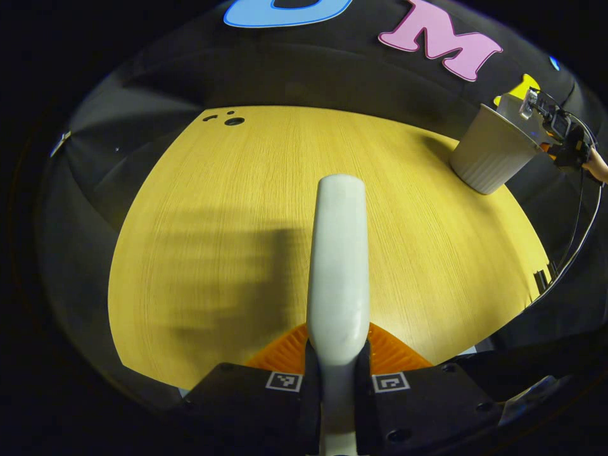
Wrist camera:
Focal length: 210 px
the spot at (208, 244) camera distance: 10.1 in
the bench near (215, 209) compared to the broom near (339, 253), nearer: the broom
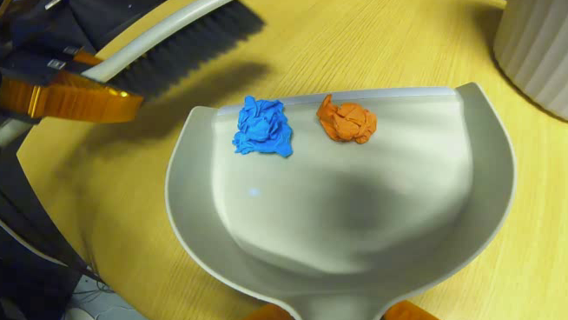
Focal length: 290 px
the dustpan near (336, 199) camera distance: 6.3 in
